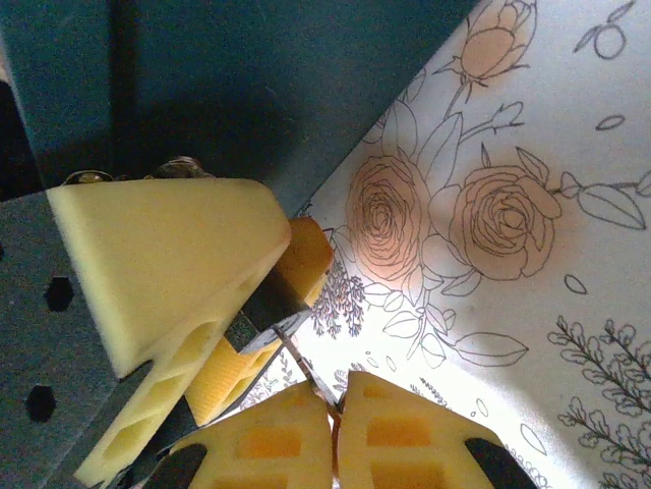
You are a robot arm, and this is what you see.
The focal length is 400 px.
> I want to know how far the padlock located at (271, 303) is from the camera. Use a full sentence.
Looking through the camera, the padlock located at (271, 303) is about 92mm away.
> What distance separates the surface at (597, 56) from the camera? Use a full sentence.
In camera coordinates, the surface at (597, 56) has a depth of 69mm.
> At what distance from the camera does the surface at (293, 436) appear? Use a full sentence.
From the viewpoint of this photo, the surface at (293, 436) is 71mm away.
> Please report the distance between the lens and the surface at (219, 216). Use a full sentence.
From where the picture was taken, the surface at (219, 216) is about 78mm away.
